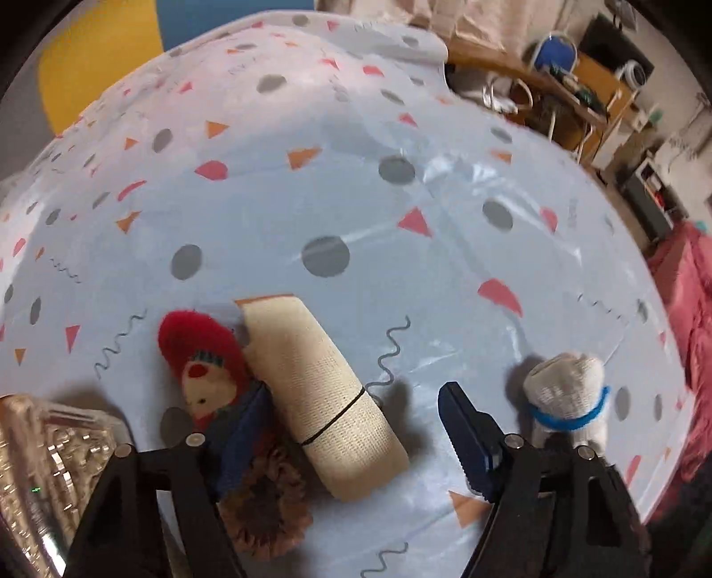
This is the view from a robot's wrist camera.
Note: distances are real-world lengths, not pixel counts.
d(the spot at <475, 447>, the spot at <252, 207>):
7.9 in
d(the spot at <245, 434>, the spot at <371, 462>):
2.1 in
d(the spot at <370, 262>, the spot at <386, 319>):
1.6 in
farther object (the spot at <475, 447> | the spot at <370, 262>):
the spot at <370, 262>
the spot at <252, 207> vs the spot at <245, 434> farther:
the spot at <252, 207>
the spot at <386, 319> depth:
6.4 in
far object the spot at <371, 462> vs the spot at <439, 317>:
the spot at <439, 317>
